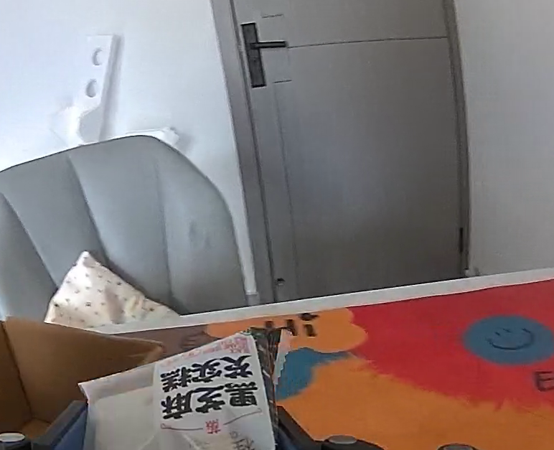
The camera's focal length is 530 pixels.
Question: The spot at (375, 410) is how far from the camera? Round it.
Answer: 40 centimeters.

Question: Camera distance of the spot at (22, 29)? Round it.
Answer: 177 centimeters.

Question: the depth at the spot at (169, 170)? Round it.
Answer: 100 centimeters.

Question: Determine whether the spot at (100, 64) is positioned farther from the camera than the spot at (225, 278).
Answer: Yes.

